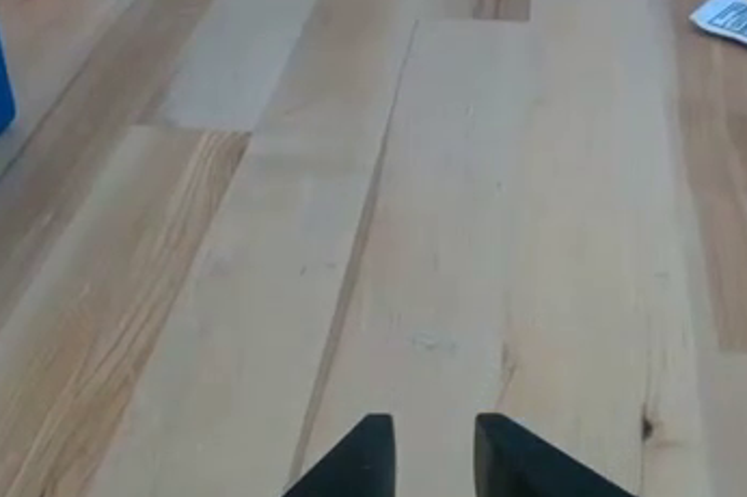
The distance separating the small white packet at pixel (737,18) from the fingertips is 248 mm.
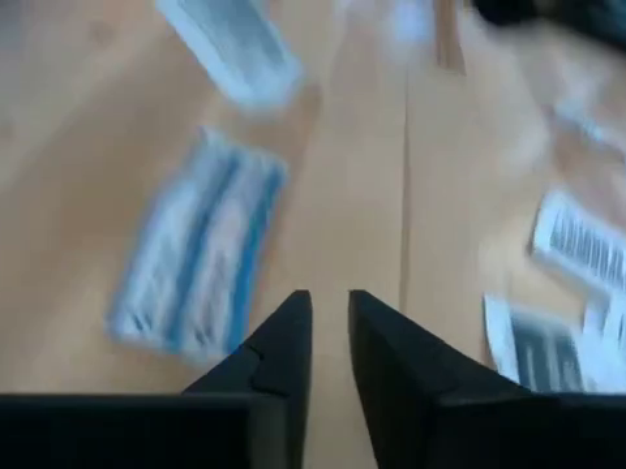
The distance separating the small white packet at pixel (605,259) from the fingertips is 154 mm.
